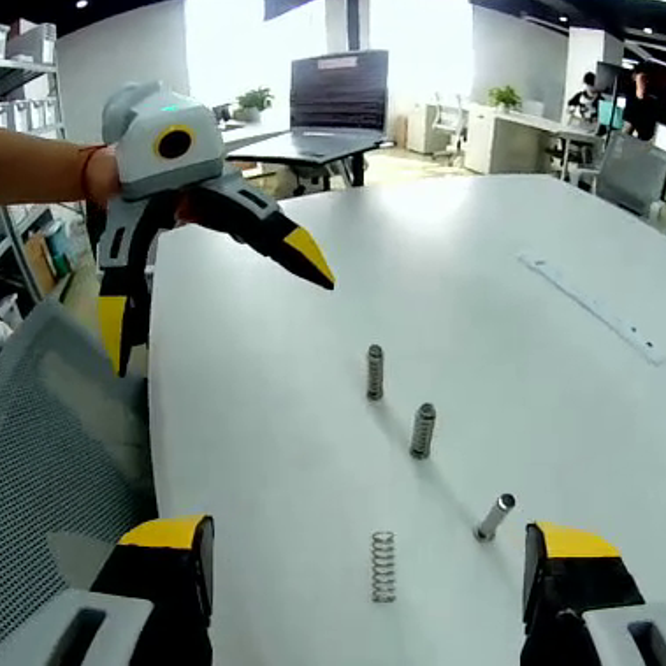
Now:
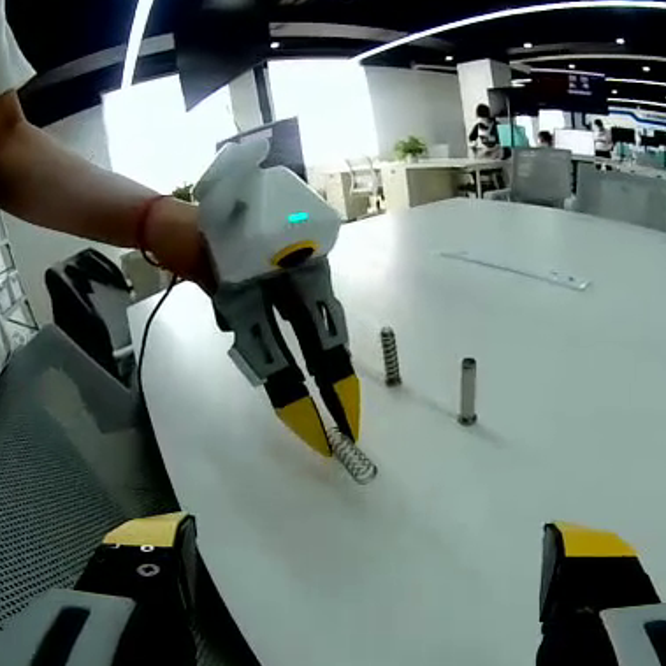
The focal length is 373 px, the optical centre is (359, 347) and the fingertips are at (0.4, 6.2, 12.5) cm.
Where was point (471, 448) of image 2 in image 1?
[475, 572]
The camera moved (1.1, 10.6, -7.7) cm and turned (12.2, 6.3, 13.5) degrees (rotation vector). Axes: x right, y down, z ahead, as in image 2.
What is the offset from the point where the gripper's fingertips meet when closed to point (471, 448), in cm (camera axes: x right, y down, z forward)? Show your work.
In image 1: (475, 572)
Lens distortion: too large to triangulate
Depth ~ 27.4 cm
Right of the camera ~ 8.8 cm
Down from the camera ~ 7.9 cm
Offset = (right, down, depth) - fingertips = (8.8, 7.9, 27.4) - (0.4, 6.2, 12.5) = (8.4, 1.7, 14.9) cm
Is that point where the fingertips would close? no
